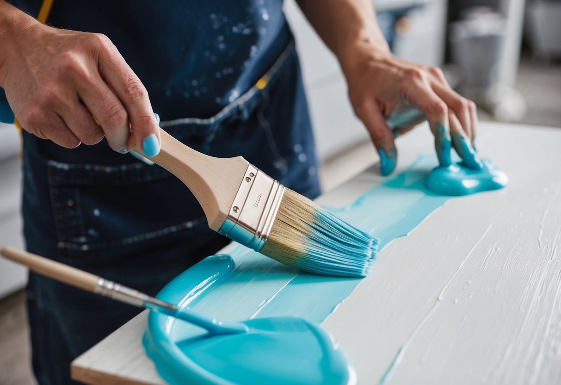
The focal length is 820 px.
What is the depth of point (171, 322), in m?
0.522
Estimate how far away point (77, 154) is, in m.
0.665
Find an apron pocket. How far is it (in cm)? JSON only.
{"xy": [117, 208], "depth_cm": 68.2}
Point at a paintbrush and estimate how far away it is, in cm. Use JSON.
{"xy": [268, 213], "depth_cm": 56.3}
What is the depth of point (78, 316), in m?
0.705
